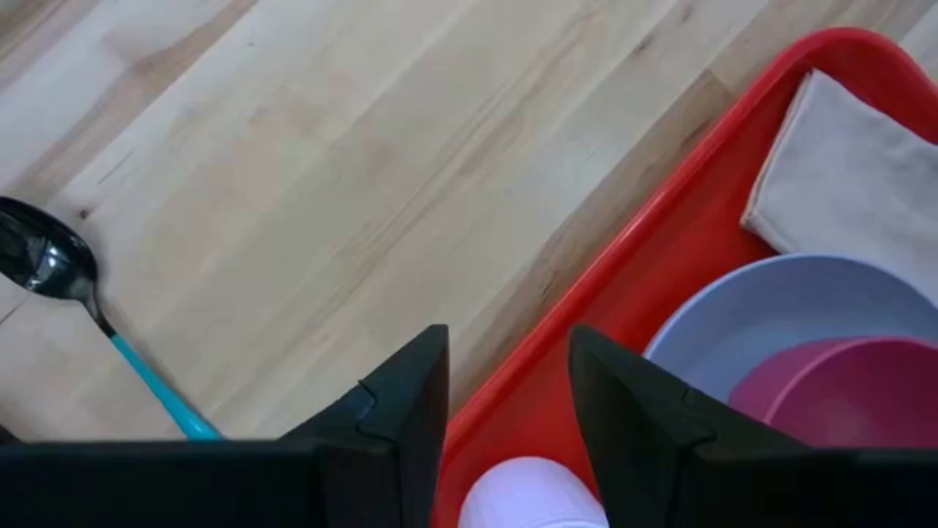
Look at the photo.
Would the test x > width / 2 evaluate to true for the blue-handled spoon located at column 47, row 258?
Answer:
no
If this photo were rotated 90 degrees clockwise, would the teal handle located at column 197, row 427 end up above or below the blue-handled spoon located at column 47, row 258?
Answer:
below
